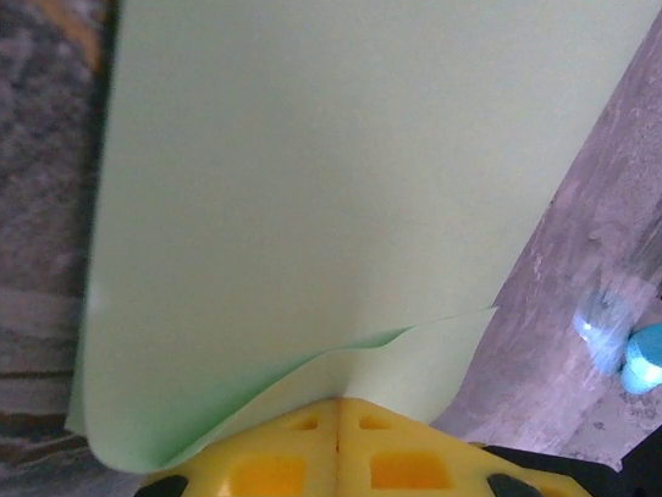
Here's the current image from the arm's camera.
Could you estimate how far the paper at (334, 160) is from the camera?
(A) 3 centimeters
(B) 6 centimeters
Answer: (B) 6 centimeters
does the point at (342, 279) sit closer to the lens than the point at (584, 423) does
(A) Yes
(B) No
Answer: (A) Yes
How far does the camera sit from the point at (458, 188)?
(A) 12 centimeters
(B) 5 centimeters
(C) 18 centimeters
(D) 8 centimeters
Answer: (D) 8 centimeters
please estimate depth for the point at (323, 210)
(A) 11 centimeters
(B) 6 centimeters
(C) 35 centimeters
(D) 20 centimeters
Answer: (B) 6 centimeters
